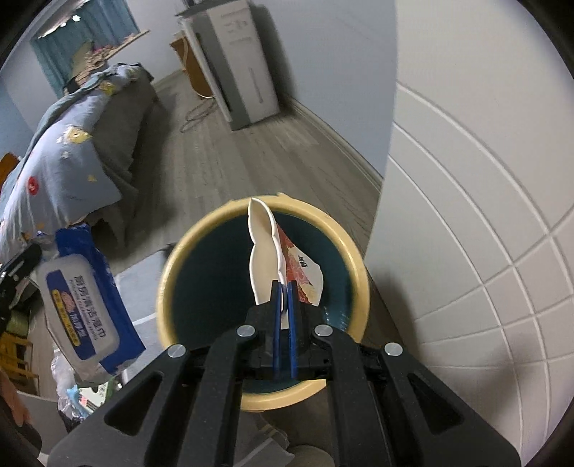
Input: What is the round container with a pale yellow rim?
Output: Bin
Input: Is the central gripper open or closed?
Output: Closed on an object
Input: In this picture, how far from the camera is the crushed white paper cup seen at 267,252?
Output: 14.1 cm
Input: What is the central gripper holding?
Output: It is holding a crumpled white and reddish-brown item.
